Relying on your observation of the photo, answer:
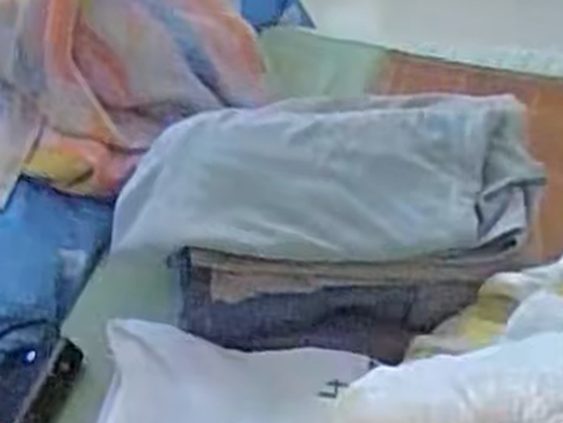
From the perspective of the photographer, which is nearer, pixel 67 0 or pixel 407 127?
pixel 407 127

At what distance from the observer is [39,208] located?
38.17 inches

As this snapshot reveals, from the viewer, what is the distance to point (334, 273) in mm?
742

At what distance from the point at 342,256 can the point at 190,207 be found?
0.388ft

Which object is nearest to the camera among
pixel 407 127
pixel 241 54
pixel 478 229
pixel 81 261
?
pixel 478 229

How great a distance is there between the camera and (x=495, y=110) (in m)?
0.785

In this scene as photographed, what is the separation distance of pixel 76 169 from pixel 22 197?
66 millimetres

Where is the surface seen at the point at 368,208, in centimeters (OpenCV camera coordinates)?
(6.2, -0.2, 74.9)

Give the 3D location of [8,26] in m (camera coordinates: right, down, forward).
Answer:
(-0.267, -0.180, 1.035)

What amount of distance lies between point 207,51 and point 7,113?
20.7 cm

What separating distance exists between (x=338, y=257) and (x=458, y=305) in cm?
9.6

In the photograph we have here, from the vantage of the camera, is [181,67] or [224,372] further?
[181,67]

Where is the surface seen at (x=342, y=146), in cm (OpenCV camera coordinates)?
(4.5, -4.9, 77.9)

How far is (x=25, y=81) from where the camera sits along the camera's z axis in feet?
3.372

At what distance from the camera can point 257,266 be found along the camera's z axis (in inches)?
29.69

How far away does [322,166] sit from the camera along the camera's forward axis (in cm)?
77.0

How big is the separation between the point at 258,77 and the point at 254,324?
0.323m

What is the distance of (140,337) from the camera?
78.6 centimetres

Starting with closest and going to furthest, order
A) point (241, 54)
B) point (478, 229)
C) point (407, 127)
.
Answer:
point (478, 229) < point (407, 127) < point (241, 54)

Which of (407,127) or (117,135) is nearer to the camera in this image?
(407,127)

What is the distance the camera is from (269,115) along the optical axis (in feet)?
2.683

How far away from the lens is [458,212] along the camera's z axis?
0.738m

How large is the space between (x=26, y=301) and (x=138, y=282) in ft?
0.471
